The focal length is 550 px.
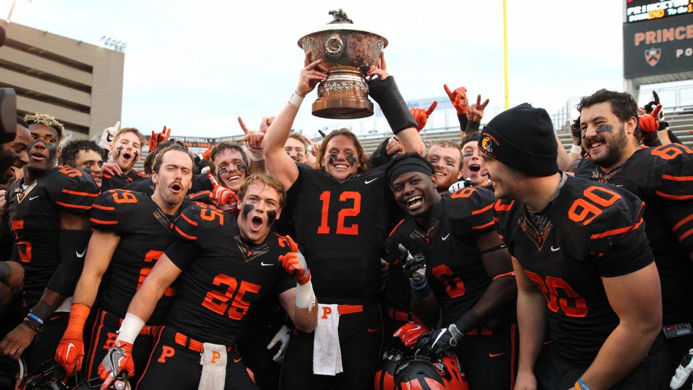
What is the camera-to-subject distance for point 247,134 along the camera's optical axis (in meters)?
4.34

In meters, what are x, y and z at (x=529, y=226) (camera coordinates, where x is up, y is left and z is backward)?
(-0.15, -0.89, -2.69)

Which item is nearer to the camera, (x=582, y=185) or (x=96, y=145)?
(x=582, y=185)

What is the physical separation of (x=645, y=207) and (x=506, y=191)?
876 mm

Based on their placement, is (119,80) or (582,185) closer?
(582,185)

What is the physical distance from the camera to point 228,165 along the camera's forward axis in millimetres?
4785

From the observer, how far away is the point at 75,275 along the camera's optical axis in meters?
3.92

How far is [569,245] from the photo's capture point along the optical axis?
8.05 ft

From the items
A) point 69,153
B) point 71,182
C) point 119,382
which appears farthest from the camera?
point 69,153

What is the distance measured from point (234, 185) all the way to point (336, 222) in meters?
1.19

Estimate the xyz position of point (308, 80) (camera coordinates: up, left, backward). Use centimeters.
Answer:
(83, 27, -396)

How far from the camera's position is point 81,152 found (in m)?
5.22

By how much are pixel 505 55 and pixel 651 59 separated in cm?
593

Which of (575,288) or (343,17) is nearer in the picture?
(575,288)

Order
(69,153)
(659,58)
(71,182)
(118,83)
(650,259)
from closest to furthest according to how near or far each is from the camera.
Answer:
(650,259), (71,182), (69,153), (659,58), (118,83)

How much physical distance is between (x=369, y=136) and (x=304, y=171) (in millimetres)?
20212

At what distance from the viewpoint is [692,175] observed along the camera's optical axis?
2775 mm

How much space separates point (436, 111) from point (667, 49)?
9.21 m

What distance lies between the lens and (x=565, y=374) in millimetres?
2729

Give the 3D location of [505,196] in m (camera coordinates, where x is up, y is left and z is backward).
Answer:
(-0.01, -0.77, -2.68)

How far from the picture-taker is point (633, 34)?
18484 millimetres

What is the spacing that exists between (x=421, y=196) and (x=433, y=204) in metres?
0.10

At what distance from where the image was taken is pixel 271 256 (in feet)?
12.1
